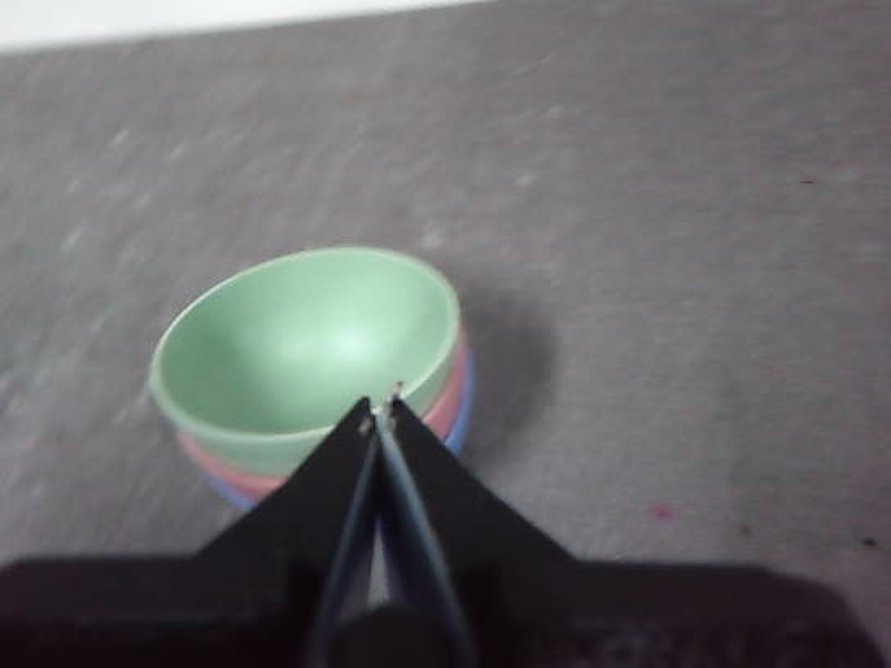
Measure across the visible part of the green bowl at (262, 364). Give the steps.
Actual size ≈ 15.0 cm
Opposite edges: (167, 416), (453, 288)
Size in pixels = √((453 − 167)² + (416 − 288)²) = 313 px
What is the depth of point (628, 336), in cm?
44.3
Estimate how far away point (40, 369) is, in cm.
53.6
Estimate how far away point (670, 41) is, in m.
0.629
